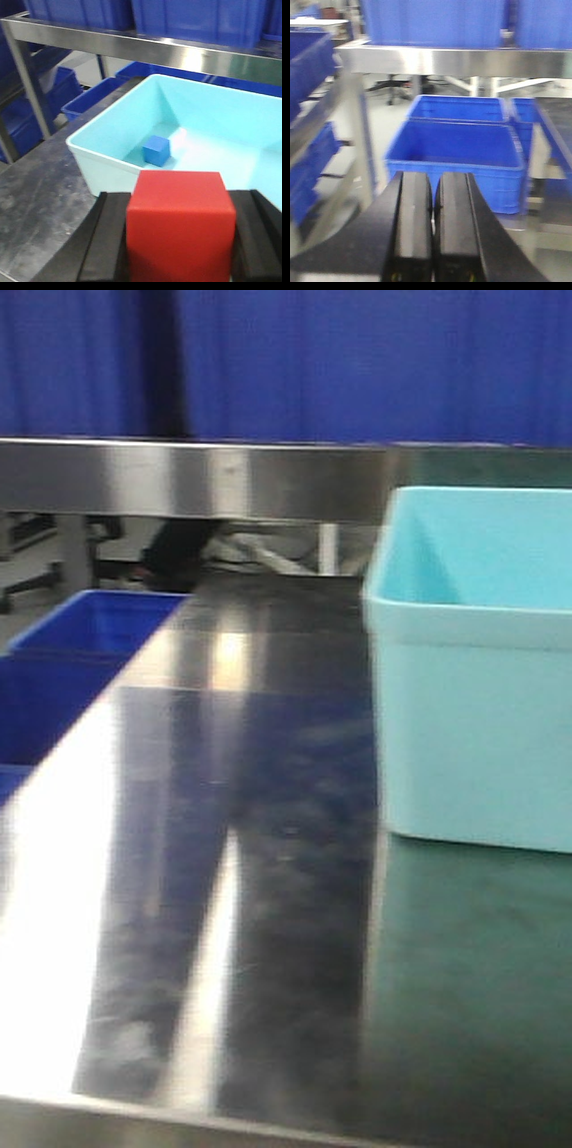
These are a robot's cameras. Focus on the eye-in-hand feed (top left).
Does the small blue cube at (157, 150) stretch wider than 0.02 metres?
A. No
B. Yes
B
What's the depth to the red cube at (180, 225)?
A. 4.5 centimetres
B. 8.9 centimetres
B
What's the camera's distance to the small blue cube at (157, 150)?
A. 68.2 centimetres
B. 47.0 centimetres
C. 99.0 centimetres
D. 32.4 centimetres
B
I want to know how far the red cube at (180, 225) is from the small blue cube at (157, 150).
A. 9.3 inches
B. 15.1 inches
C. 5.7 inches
B
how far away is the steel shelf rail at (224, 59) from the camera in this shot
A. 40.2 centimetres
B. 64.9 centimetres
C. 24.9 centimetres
B
